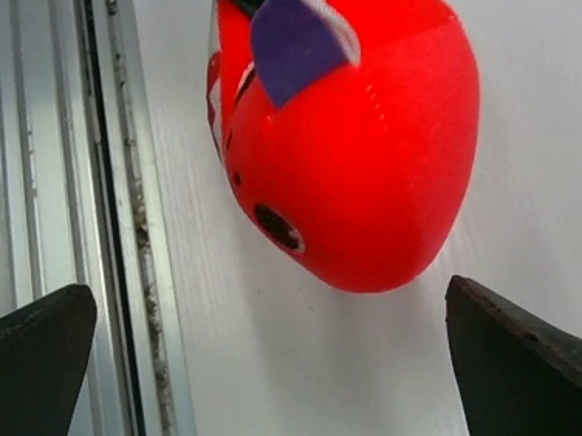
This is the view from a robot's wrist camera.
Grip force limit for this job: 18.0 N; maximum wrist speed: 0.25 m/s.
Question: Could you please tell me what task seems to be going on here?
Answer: The gripper seems to be about to pick up a soft-looking red object from a pale surface.

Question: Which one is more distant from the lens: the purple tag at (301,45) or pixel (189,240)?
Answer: Looks like pixel (189,240).

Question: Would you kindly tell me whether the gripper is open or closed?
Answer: Open

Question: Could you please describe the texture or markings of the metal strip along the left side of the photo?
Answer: Long parallel grooves

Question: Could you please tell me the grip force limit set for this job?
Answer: The grip force limit for this job is 18.0 N.

